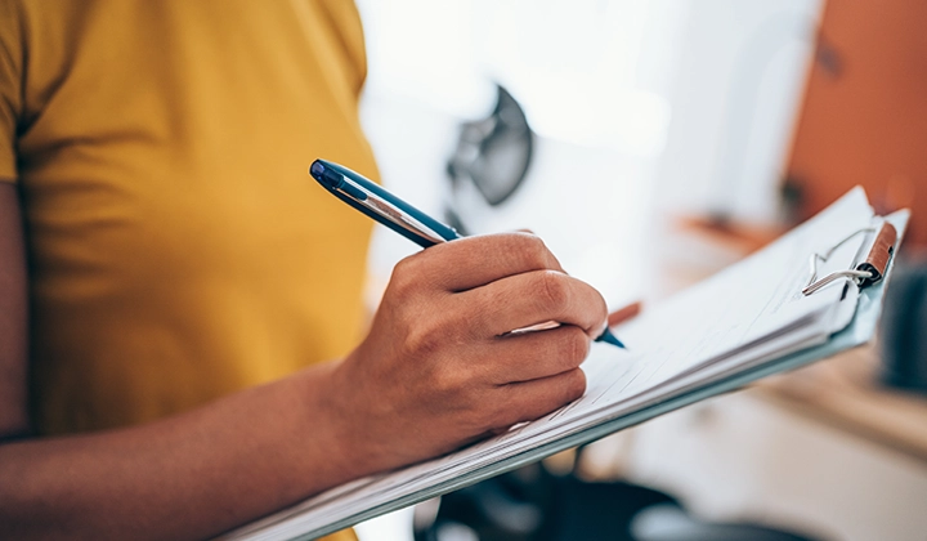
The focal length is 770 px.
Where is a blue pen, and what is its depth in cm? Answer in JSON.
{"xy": [394, 214], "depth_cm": 31.8}
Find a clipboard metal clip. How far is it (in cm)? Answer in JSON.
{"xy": [861, 268], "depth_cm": 27.4}
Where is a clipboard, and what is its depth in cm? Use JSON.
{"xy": [689, 396], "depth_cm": 26.1}
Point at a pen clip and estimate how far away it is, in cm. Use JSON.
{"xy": [392, 213], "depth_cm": 31.7}
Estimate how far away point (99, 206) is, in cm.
40.0
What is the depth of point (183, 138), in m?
0.42
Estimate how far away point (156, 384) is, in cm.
43.8
